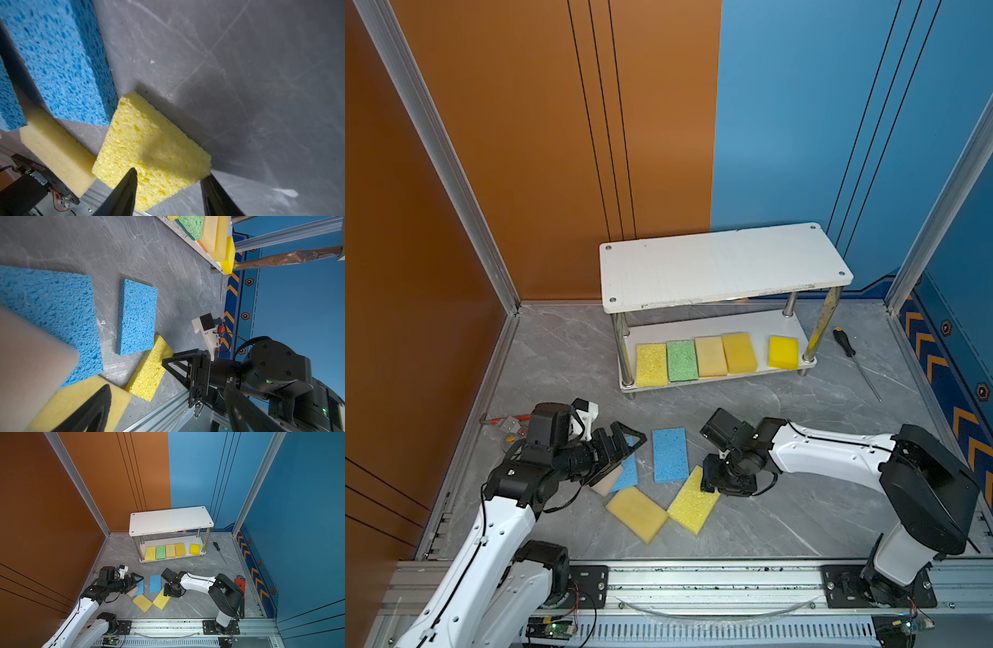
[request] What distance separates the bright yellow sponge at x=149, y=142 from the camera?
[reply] 8.8 cm
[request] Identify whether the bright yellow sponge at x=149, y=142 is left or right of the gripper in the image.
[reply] left
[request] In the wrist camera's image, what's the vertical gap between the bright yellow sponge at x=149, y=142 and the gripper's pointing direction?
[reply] up 2.5 cm
